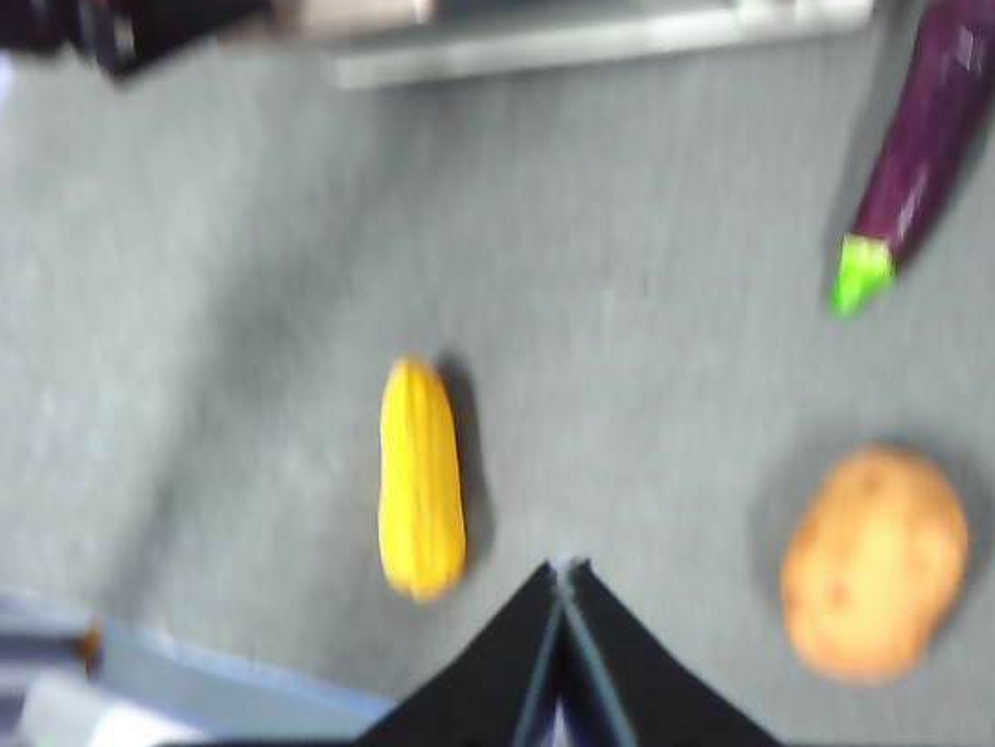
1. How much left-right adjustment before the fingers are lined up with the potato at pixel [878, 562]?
11.7 cm right.
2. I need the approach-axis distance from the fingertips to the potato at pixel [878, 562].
16.0 cm.
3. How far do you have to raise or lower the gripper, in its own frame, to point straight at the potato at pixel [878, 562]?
9.2 cm down.
